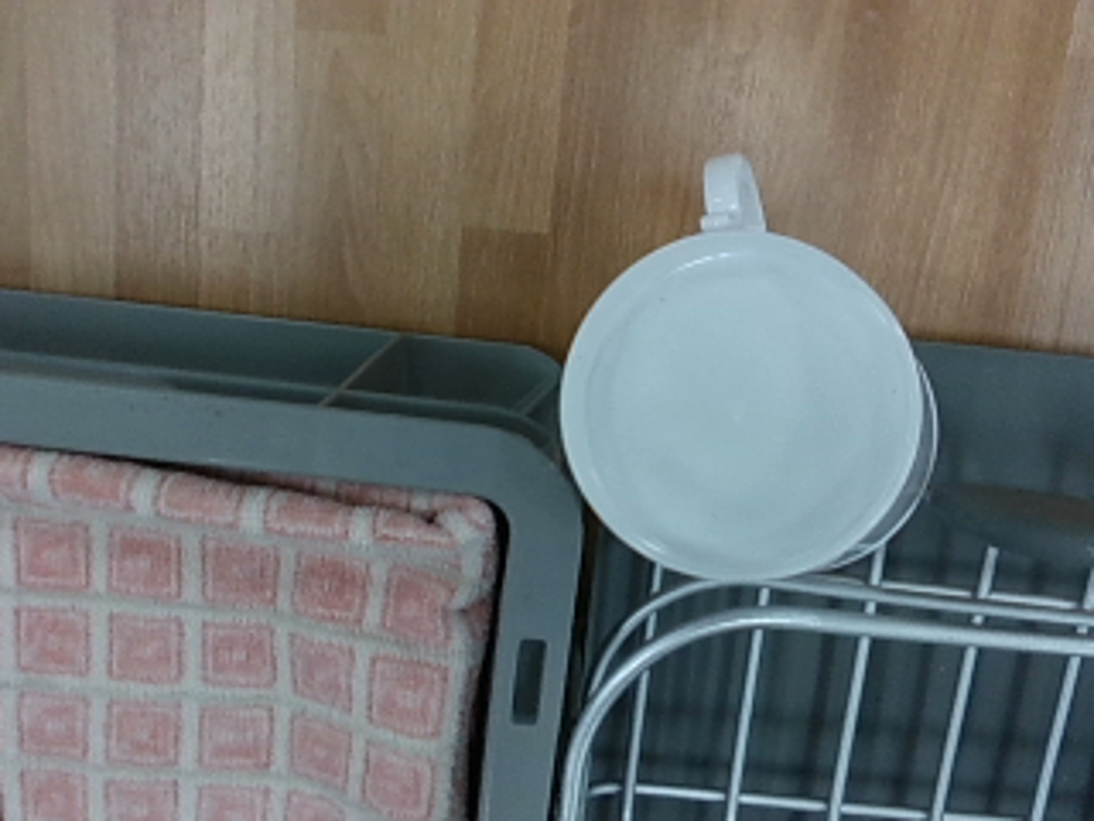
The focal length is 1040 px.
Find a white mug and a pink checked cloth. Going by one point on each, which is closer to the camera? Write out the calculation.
White mug: pixel (750, 419), depth ≈ 19.9 cm
Pink checked cloth: pixel (227, 651), depth ≈ 25.3 cm
Compare the depths: 19.9 < 25.3
Answer: white mug
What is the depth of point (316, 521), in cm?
21.8
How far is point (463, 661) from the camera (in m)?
0.24
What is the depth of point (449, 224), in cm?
32.5
